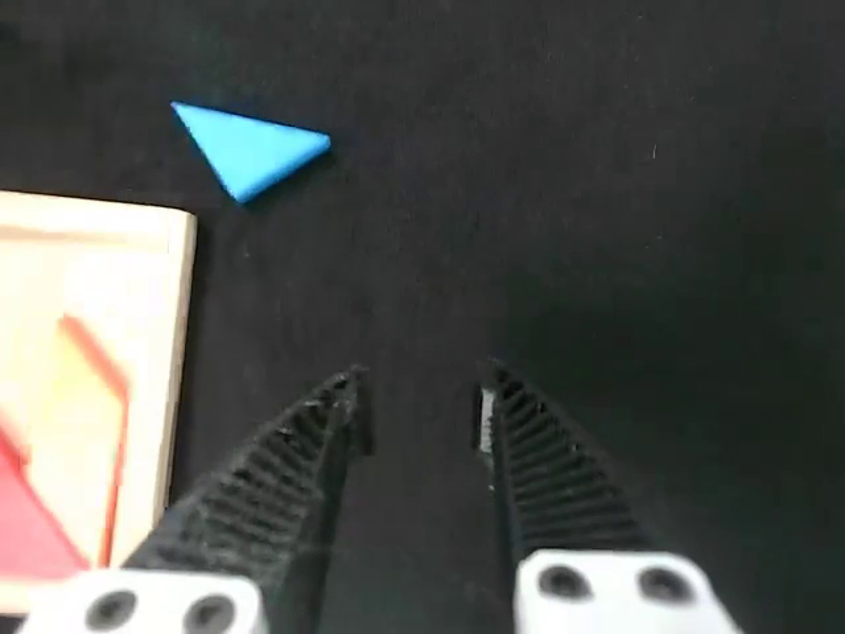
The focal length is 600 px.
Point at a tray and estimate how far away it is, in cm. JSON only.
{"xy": [173, 370], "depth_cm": 18.3}
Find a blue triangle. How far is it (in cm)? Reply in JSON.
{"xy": [251, 144], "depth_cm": 18.3}
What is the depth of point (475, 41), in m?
0.198
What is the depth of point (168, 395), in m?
0.181
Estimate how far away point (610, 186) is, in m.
0.198
